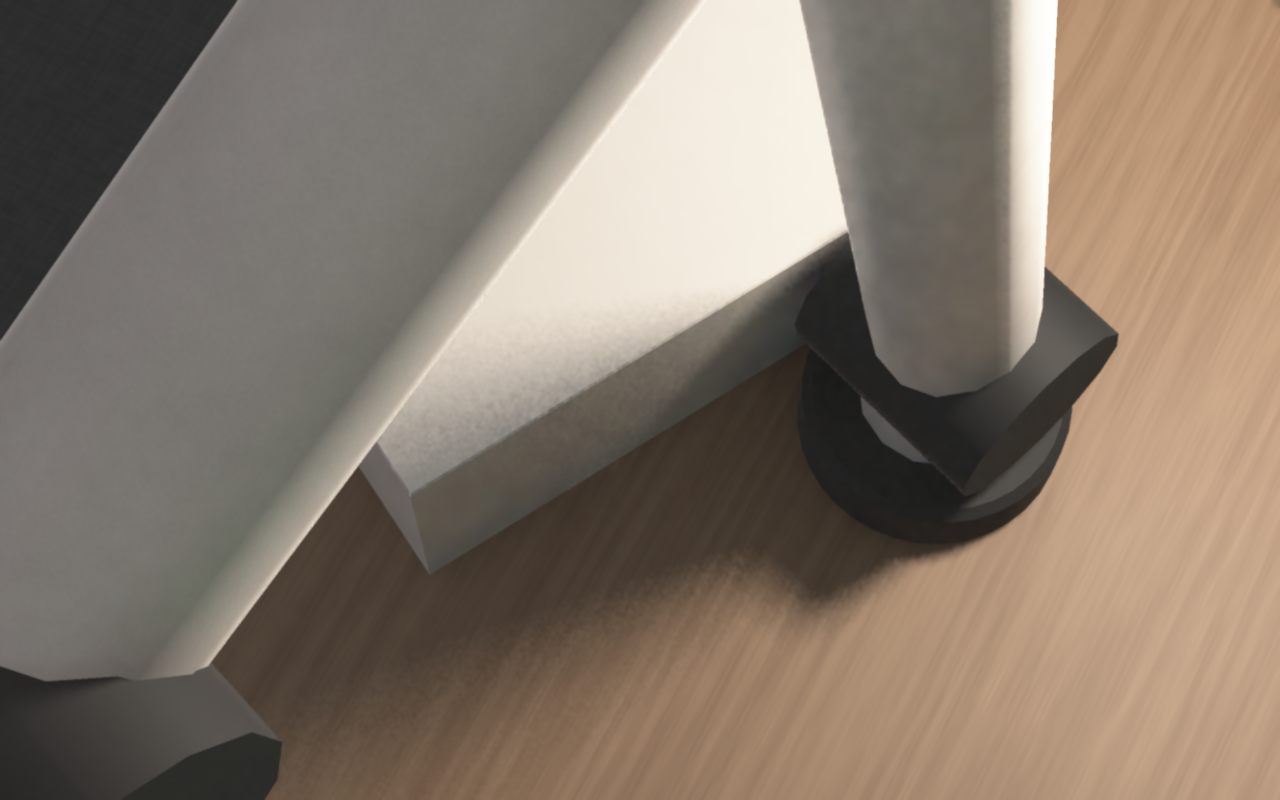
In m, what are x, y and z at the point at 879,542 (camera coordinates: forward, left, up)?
(1.000, -0.098, -0.058)

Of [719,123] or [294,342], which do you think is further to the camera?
[719,123]

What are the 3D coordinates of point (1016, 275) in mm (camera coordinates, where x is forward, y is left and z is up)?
(775, -119, 40)

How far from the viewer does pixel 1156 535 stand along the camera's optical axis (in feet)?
3.287

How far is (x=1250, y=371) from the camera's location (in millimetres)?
1029

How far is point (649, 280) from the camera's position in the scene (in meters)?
0.937

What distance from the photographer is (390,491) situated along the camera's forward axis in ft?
3.135

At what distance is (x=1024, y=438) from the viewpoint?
93.2 centimetres

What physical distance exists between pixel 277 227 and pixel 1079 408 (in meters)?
0.670

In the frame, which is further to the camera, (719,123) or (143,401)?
(719,123)

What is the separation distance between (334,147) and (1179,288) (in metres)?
0.706

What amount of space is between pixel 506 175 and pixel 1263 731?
651 millimetres

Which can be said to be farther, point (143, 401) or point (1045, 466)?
point (1045, 466)

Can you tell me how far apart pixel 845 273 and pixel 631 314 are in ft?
0.277

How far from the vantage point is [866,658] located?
98.2 cm

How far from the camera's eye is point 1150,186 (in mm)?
1061

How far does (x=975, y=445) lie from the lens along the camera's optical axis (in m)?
0.895

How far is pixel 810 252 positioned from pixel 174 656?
54.1cm

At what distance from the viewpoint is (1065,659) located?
38.67 inches

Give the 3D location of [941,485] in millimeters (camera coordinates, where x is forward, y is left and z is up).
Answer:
(972, -120, -34)

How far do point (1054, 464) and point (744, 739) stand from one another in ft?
0.545
